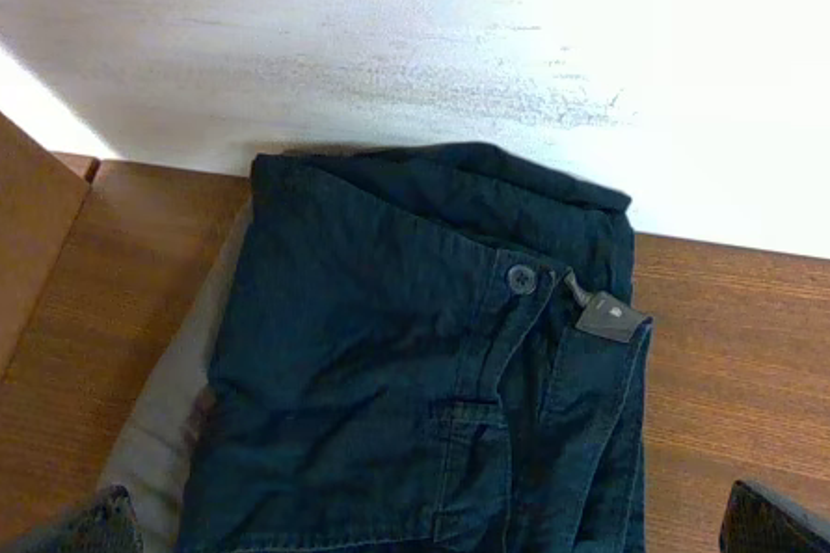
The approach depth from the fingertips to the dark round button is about 24.9 cm.
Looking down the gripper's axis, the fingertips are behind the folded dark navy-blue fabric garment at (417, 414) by 20.6 cm.
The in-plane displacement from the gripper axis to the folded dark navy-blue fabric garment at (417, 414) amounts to 1.0 cm to the left and 13.3 cm down.
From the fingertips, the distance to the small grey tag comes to 25.7 cm.
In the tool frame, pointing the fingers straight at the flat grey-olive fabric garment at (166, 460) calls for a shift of 16.9 cm to the left and 18.4 cm down.
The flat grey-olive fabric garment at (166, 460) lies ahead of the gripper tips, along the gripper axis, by 22.5 cm.
